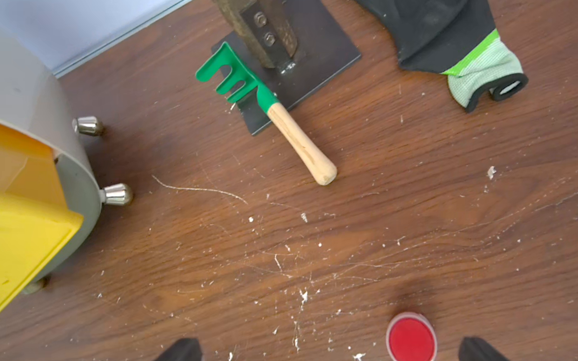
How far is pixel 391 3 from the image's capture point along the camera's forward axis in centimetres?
29.2

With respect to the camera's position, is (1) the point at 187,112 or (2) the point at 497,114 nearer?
(2) the point at 497,114

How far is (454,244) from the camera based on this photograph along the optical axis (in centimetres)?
21.6

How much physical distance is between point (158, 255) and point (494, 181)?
344 mm

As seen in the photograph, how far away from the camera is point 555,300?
0.180 metres

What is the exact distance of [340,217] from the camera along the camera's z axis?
0.260 meters

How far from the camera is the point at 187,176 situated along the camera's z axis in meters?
0.347

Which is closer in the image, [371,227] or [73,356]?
[371,227]

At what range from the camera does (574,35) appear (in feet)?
0.759

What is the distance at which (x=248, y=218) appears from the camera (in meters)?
0.298

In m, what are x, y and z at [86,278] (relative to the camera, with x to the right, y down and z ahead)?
(-0.242, 0.112, 0.357)

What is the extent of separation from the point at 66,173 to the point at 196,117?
5.71 inches

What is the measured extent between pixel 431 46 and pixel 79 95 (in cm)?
51.5

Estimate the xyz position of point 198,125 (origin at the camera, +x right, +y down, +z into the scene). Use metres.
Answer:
(-0.111, -0.062, 0.365)

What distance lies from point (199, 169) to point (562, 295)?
35.3 centimetres

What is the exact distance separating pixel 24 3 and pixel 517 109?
2.042 feet

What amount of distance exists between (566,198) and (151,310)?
396 mm

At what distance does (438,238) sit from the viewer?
22.3 centimetres

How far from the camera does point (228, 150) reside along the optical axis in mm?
335

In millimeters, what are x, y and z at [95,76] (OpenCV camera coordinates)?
(-303, -152, 484)

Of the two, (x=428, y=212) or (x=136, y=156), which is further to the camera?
(x=136, y=156)
